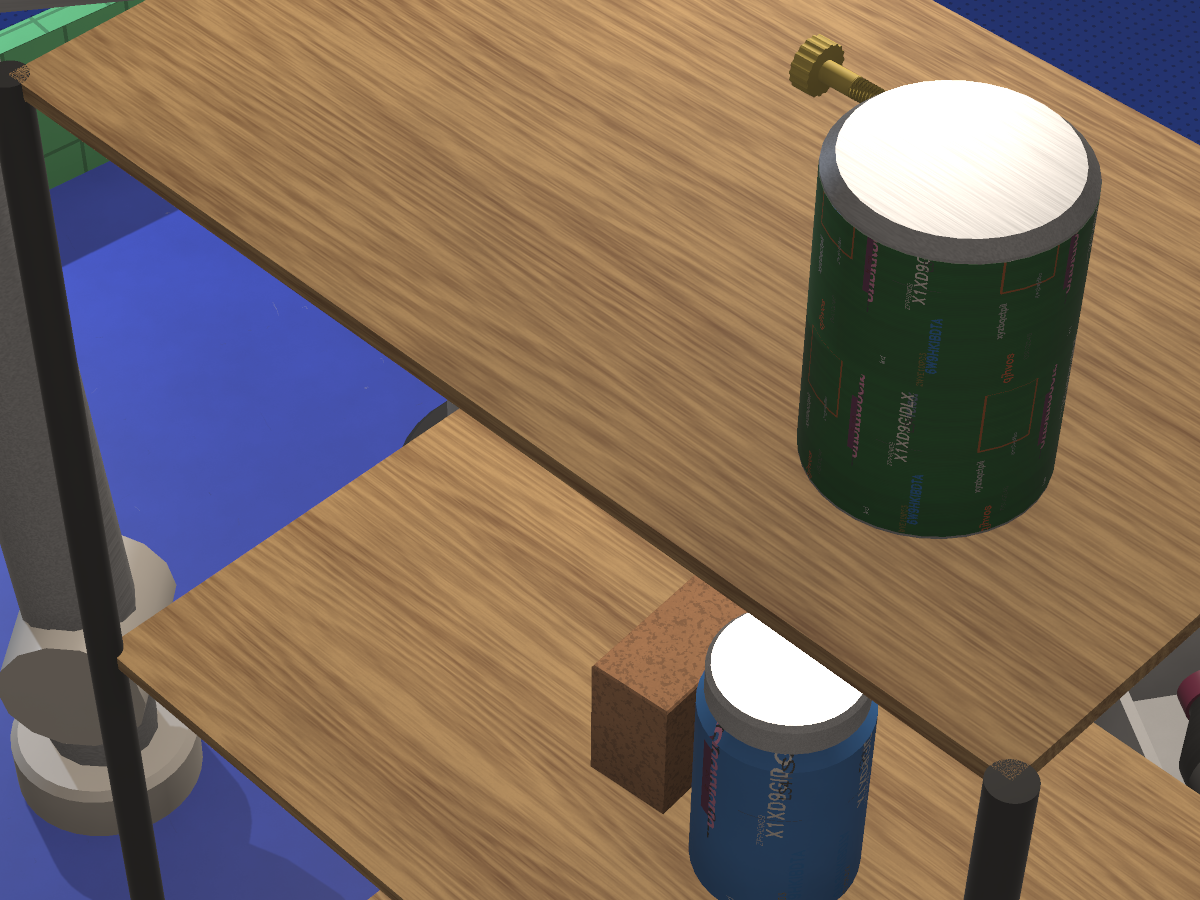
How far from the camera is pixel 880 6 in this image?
38.65 inches

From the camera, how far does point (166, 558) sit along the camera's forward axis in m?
1.590

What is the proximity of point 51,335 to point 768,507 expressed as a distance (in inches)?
12.93

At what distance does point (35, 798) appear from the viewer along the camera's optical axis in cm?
144.6

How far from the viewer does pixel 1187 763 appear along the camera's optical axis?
1.444 meters

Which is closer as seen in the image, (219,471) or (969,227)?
(969,227)

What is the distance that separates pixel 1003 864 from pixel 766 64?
318 millimetres

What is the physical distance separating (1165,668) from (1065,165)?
80.1 cm

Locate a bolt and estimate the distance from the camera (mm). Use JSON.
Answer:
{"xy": [827, 71], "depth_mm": 935}

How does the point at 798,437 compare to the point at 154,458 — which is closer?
the point at 798,437

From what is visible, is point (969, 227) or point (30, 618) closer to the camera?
point (969, 227)

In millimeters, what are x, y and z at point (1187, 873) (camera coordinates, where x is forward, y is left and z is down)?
(1077, -221, 159)

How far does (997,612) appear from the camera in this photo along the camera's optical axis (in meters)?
0.783

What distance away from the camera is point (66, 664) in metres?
1.368

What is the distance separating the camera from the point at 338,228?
89.6 centimetres

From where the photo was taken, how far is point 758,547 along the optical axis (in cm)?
80.0

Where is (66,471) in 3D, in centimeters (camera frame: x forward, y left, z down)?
(107.1, 20.0, 0.8)

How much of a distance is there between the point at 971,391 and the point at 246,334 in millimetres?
1015
